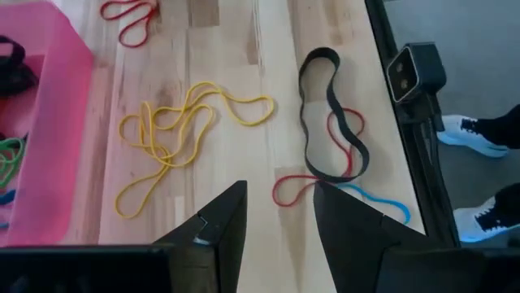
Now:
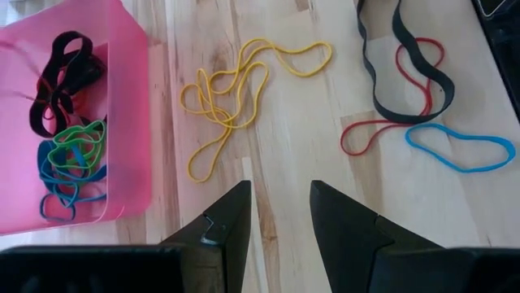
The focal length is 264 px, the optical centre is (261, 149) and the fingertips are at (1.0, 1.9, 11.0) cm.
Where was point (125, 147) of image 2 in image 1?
[44, 173]
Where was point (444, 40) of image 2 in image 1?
[365, 113]
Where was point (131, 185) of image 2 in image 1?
[44, 216]
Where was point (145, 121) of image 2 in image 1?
[74, 146]
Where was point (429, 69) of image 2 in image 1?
[352, 136]
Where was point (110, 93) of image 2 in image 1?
[37, 109]
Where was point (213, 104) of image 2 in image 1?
[154, 139]
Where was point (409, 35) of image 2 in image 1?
[338, 104]
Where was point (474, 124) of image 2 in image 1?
[383, 189]
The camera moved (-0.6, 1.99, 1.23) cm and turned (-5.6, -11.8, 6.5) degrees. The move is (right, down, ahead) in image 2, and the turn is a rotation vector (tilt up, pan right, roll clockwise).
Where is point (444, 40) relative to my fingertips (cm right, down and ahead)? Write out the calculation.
Same point in image 1: (365, 113)
Lens distortion: small, but the point shifts too little to triangulate reliably
Estimated depth ≈ 23.9 cm
Right of the camera ≈ 16.8 cm
Down from the camera ≈ -10.0 cm
Offset = (right, down, depth) - fingertips = (16.8, -10.0, 23.9) - (1.0, 1.9, 11.0) = (15.8, -11.9, 12.9) cm
Between the fingers? no
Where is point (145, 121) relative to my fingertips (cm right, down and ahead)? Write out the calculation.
Same point in image 1: (74, 146)
Lens distortion: small
Corrected for the turn = (74, 146) rotated by (5.6, 11.8, -6.5) degrees = (145, 138)
Parallax in y = 138 - 121 = 17 px
Pixels from centre = 138 - 149 = -11 px
Depth = (focal length * move down - pixels from centre * move ahead) / parallax = (264 * 1.99 - (-11) * 1.23) / 17 = (525.36 - (-13.53)) / 17 = 538.89 / 17 = 31.7 cm
Right of the camera ≈ -14.1 cm
Down from the camera ≈ -3.3 cm
Offset = (right, down, depth) - fingertips = (-14.1, -3.3, 31.7) - (1.0, 1.9, 11.0) = (-15.1, -5.2, 20.7) cm
Between the fingers? no
